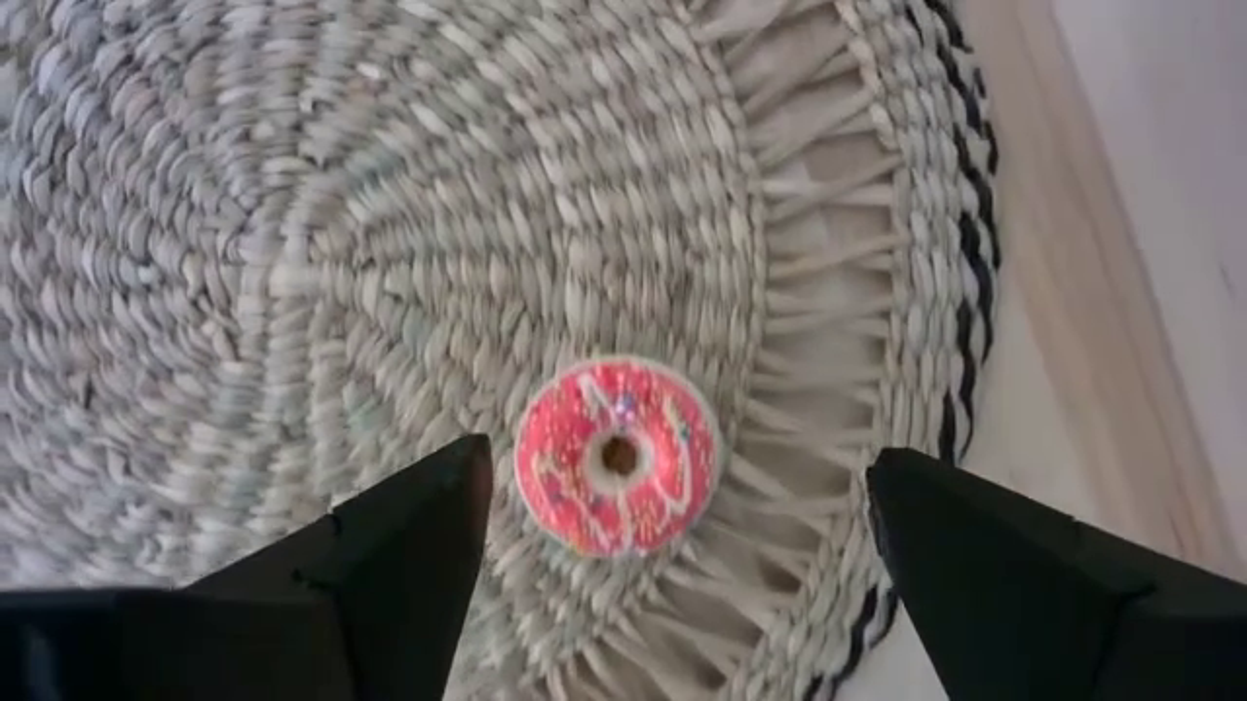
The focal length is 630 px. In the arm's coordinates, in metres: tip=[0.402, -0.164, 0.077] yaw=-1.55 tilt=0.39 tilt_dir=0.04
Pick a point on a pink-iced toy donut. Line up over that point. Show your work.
Pink-iced toy donut: at (616, 456)
Where the gripper would land: (675, 445)
Error right in the image ≈ -0.014 m
Error up in the image ≈ -0.003 m
Image right, in the arm's axes = (cos(yaw), sin(yaw)) = (cos(-1.55), sin(-1.55)) = (0.021, -1.000)
Image up, in the arm's axes = (-sin(yaw), cos(yaw)) = (1.000, 0.021)
Move = error right · image right + error up · image up = -0.014 · (0.021, -1.000) + (-0.003) · (1.000, 0.021) = (-0.003, 0.014) m
Goal = tip + move = (0.402, -0.164) + (-0.003, 0.014) = (0.399, -0.150) m
Length of the move = √((-0.003)² + 0.014²) = 0.014 m
Lined up before moving (within 0.02 m)? 0.014 < 0.02, so yes
